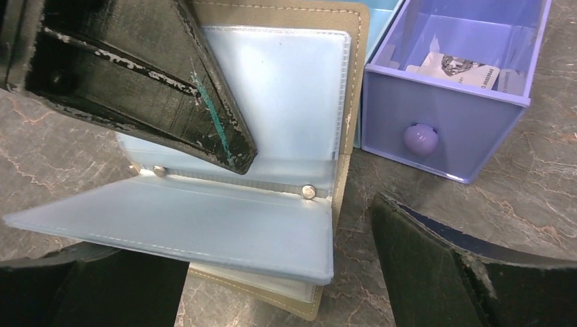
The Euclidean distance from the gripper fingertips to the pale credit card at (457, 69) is 7.2 inches.
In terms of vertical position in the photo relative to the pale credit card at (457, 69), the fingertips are further down.
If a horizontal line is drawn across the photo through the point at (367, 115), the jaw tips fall below it.
